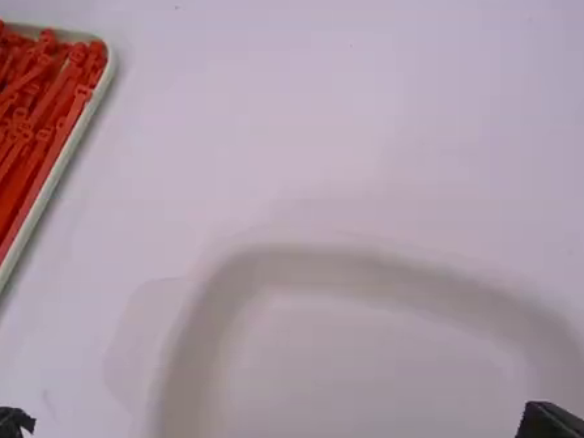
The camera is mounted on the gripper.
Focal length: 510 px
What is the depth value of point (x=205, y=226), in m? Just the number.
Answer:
0.30
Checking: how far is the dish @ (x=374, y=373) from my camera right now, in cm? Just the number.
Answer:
25
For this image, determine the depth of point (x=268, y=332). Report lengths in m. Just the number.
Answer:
0.27
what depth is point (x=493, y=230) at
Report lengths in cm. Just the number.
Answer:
29
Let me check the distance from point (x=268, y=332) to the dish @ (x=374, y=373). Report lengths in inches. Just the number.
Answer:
2
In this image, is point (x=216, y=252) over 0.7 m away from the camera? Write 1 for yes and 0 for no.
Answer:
0
